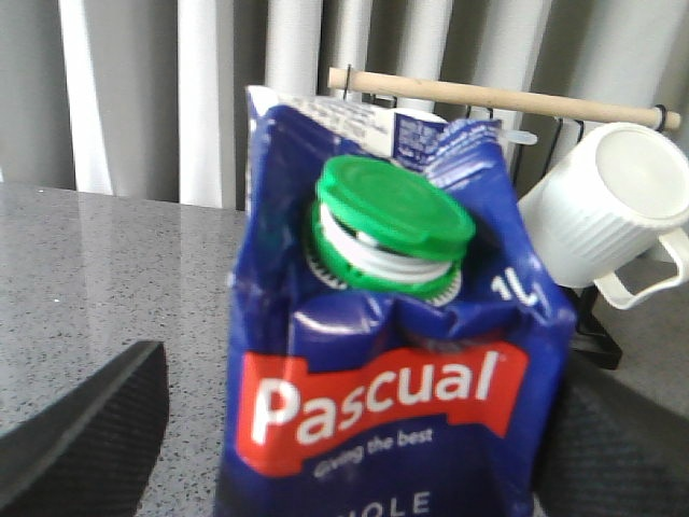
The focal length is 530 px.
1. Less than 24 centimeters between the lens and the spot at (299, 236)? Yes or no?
yes
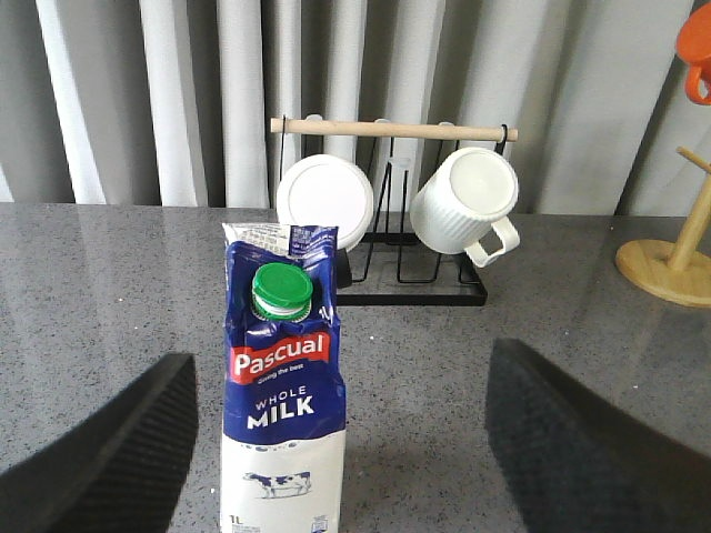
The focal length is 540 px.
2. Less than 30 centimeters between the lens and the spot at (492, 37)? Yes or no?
no
